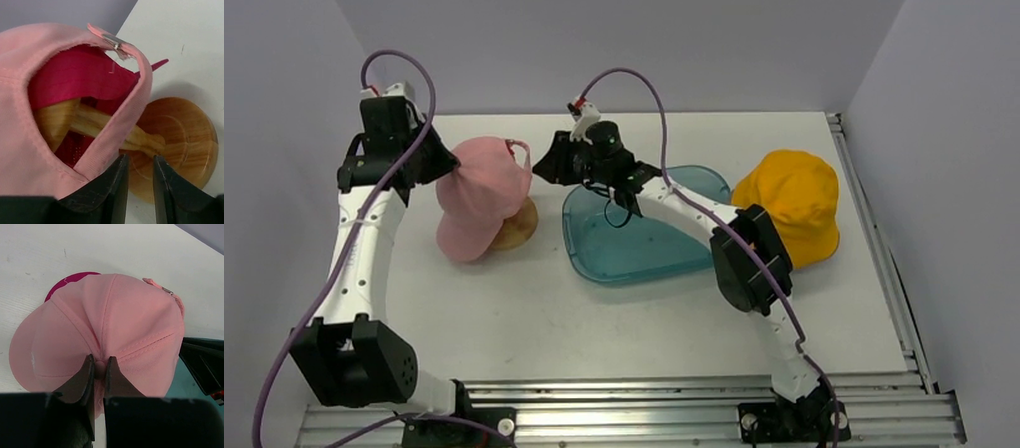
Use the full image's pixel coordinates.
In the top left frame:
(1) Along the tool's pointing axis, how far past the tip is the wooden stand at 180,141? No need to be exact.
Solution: Still 10 cm.
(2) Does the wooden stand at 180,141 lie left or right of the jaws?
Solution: Right, that's it.
